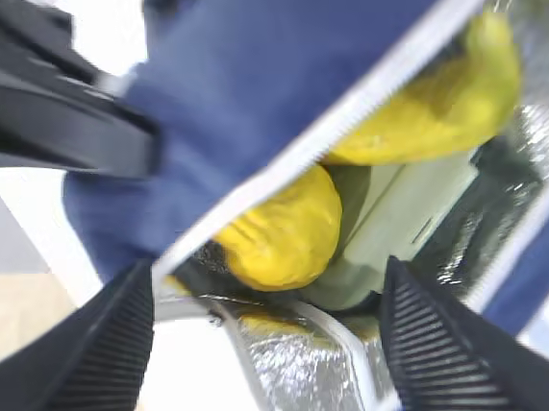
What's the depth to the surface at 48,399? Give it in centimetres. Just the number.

6.9

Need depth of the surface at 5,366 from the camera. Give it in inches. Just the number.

3.0

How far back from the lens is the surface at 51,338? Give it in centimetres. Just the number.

8.4

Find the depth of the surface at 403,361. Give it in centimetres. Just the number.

10.8

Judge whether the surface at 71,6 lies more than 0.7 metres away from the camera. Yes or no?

no

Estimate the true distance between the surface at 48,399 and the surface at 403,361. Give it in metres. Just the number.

0.073

